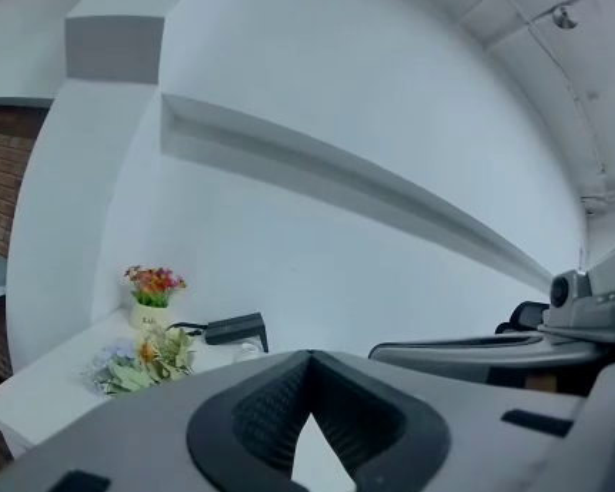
Any flowers in view?
yes
